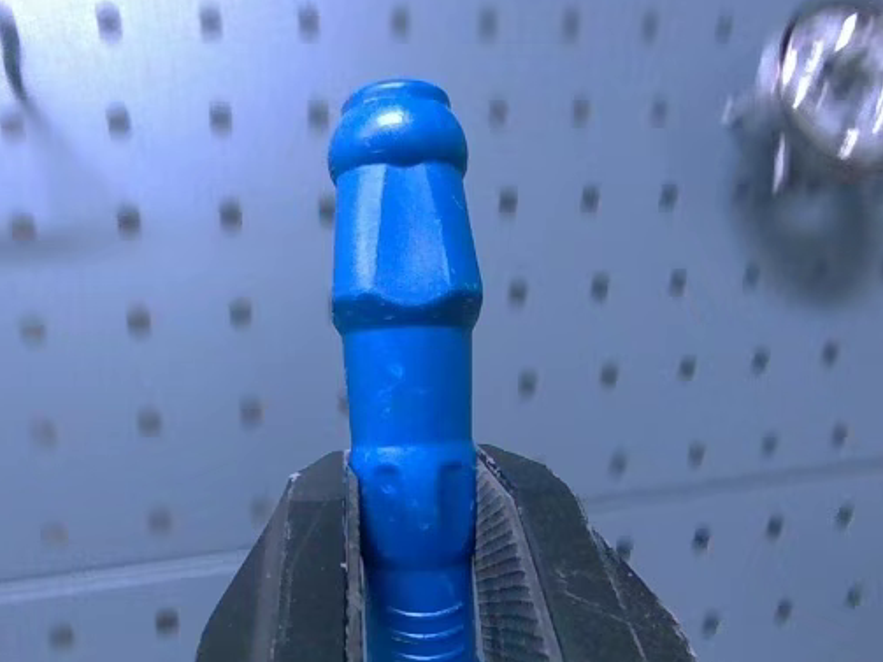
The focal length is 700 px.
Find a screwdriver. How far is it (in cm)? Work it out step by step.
Pixel: (406, 267)
Edges: (351, 415), (472, 412)
Size in the image = sqrt((472 - 351)^2 + (415 - 412)^2) = 121 px
True size: about 1.7 cm
Distance = focal length * true size / size in the image = 700 * 1.7 / 121 = 9.8 cm
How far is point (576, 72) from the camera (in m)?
0.202
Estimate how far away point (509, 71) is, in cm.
19.9
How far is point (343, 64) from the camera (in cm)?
18.9
